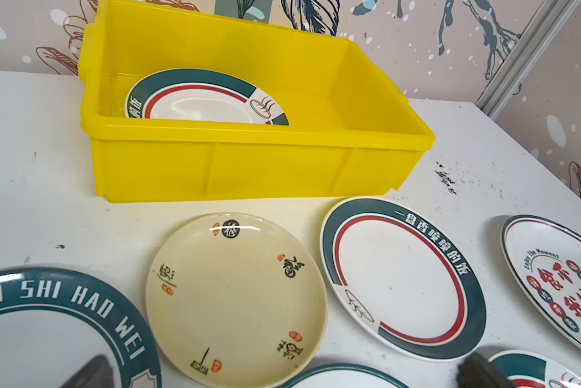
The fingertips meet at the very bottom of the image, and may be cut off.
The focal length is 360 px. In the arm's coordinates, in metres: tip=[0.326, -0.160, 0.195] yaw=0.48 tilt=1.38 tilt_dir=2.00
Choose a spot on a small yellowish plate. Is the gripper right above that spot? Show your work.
Small yellowish plate: pixel (235, 286)
Spot straight below the gripper: below the picture
Offset right in the picture ≈ 0.009 m
Offset up in the picture ≈ 0.144 m
Picture right, in the arm's axes = (cos(yaw), sin(yaw)) = (cos(0.48), sin(0.48)) = (0.887, 0.462)
Picture up, in the arm's axes = (-sin(yaw), cos(yaw)) = (-0.462, 0.887)
Move = offset right · picture right + offset up · picture up = 0.009 · (0.887, 0.462) + 0.144 · (-0.462, 0.887) = (-0.059, 0.132) m
Target = tip + move = (0.326, -0.160) + (-0.059, 0.132) = (0.267, -0.028) m
Distance to move = √((-0.059)² + 0.132²) = 0.145 m
Lined up (within 0.02 m)? 0.145 ≥ 0.02, so no
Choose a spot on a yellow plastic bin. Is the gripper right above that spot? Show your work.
Yellow plastic bin: pixel (355, 139)
Spot straight below the gripper: below the picture
Offset right in the picture ≈ 0.103 m
Offset up in the picture ≈ 0.262 m
Picture right, in the arm's axes = (cos(yaw), sin(yaw)) = (cos(0.48), sin(0.48)) = (0.887, 0.462)
Picture up, in the arm's axes = (-sin(yaw), cos(yaw)) = (-0.462, 0.887)
Move = offset right · picture right + offset up · picture up = 0.103 · (0.887, 0.462) + 0.262 · (-0.462, 0.887) = (-0.030, 0.280) m
Target = tip + move = (0.326, -0.160) + (-0.030, 0.280) = (0.296, 0.120) m
Distance to move = √((-0.030)² + 0.280²) = 0.282 m
Lined up (within 0.02 m)? 0.282 ≥ 0.02, so no
